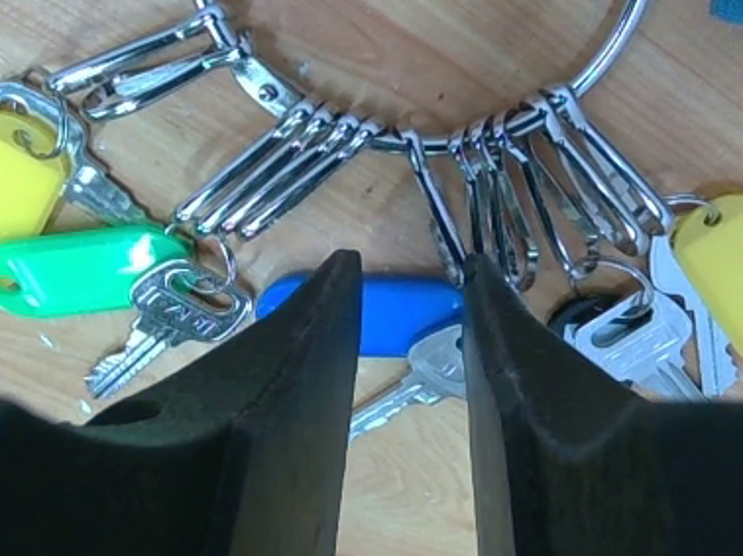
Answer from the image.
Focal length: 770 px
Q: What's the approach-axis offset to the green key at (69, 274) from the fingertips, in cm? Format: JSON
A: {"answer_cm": 0.8}
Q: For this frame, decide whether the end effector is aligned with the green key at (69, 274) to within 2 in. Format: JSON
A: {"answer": false}
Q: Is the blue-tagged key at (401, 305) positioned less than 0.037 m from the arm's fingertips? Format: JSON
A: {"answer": true}
